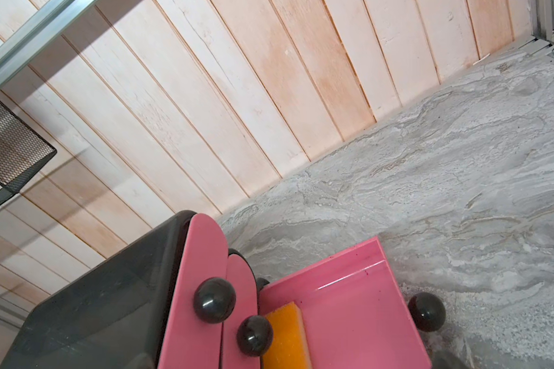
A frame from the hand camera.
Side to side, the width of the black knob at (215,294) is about 30 millimeters.
